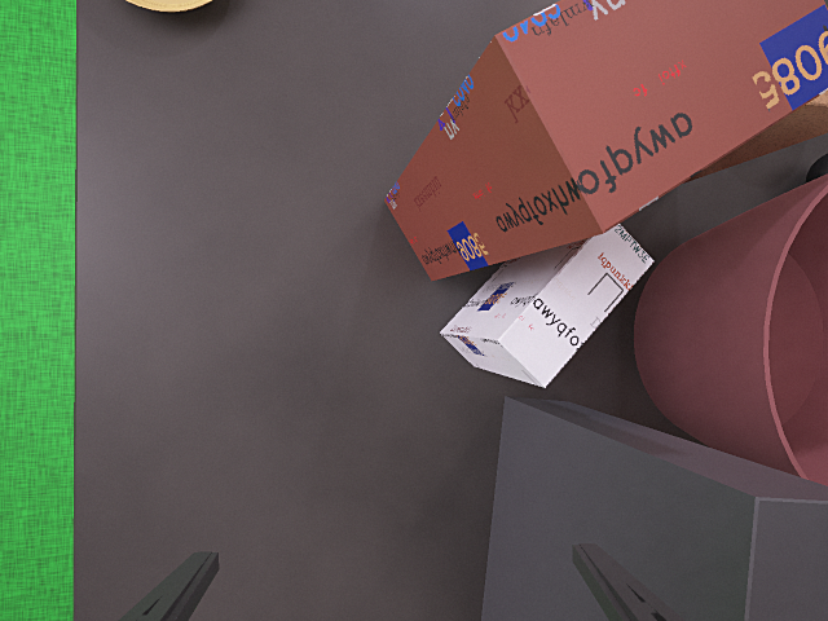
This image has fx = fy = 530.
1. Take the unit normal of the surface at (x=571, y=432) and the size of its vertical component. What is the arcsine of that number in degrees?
0°
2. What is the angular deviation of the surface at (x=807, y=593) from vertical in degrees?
90°
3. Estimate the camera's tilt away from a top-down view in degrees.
11°
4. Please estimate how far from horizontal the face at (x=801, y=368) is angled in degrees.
0°
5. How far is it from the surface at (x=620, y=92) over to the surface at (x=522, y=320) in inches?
5 inches
